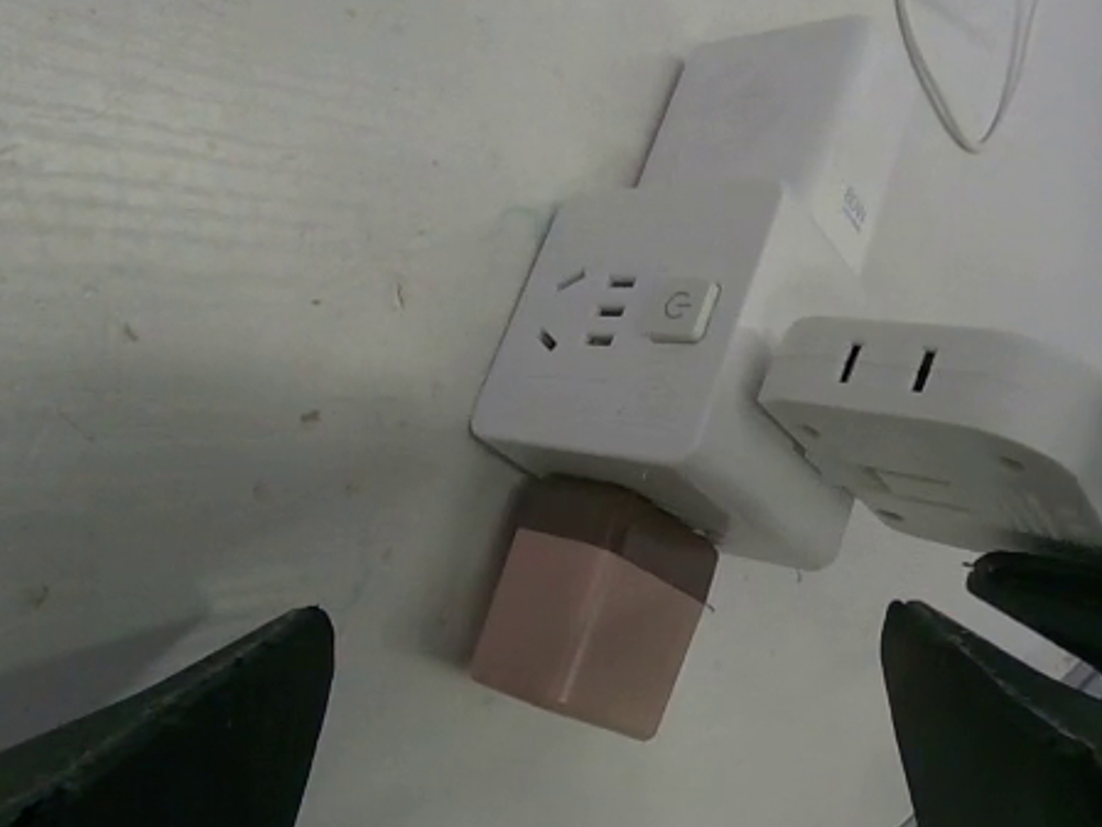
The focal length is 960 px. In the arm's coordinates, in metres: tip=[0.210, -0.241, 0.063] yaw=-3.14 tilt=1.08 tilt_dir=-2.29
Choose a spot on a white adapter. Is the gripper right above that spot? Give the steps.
White adapter: at (980, 440)
Spot straight below the gripper: (384, 565)
Error right in the image ~ 0.030 m
Error up in the image ~ 0.028 m
Image right, in the arm's axes = (cos(yaw), sin(yaw)) = (cos(-3.14), sin(-3.14)) = (-1.000, -0.002)
Image up, in the arm's axes = (-sin(yaw), cos(yaw)) = (0.002, -1.000)
Move = error right * image right + error up * image up = 0.030 * (-1.000, -0.002) + 0.028 * (0.002, -1.000) = (-0.030, -0.028) m
Goal = tip + move = (0.210, -0.241) + (-0.030, -0.028) = (0.180, -0.269) m
Length of the move = sqrt((-0.030)**2 + (-0.028)**2) = 0.041 m
Lined up (within 0.02 m)? 0.041 >= 0.02, so no
